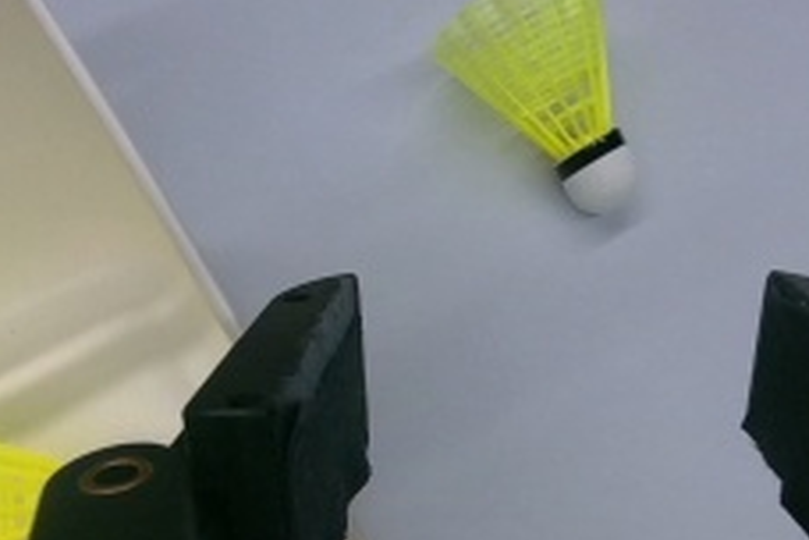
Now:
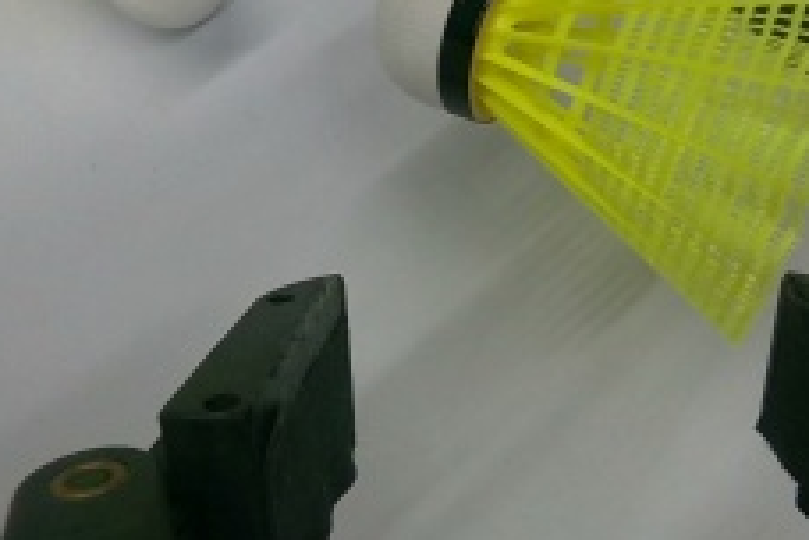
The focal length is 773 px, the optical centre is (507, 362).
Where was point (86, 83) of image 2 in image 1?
[535, 237]
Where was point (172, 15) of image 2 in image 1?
[601, 209]
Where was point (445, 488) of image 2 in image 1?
[723, 504]
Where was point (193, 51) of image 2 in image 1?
[595, 226]
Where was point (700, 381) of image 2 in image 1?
out of view
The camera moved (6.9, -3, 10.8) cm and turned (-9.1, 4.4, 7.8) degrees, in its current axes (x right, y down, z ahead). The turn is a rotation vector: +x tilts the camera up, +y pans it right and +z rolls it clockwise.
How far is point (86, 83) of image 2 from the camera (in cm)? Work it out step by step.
Match in image 1: (535, 237)
Lens distortion: small
Corrected for the turn = (535, 237) rotated by (9.1, -4.4, -7.8) degrees = (449, 108)
Disparity in x = 449 - 86 = 363 px
Pixels from centre = 449 - 507 = -58 px
Depth = (focal length * move right - pixels from centre * move ahead) / disparity = (773 * 6.9 - (-58) * 10.8) / 363 = (5333.7 - (-626.4)) / 363 = 5960.1 / 363 = 16.4 cm
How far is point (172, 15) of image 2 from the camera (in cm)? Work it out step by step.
Match in image 1: (601, 209)
Lens distortion: small
Corrected for the turn = (601, 209) rotated by (9.1, -4.4, -7.8) degrees = (513, 70)
Disparity in x = 513 - 172 = 341 px
Pixels from centre = 513 - 507 = 6 px
Depth = (focal length * move right - pixels from centre * move ahead) / disparity = (773 * 6.9 - 6 * 10.8) / 341 = (5333.7 - 64.8) / 341 = 5268.9 / 341 = 15.5 cm
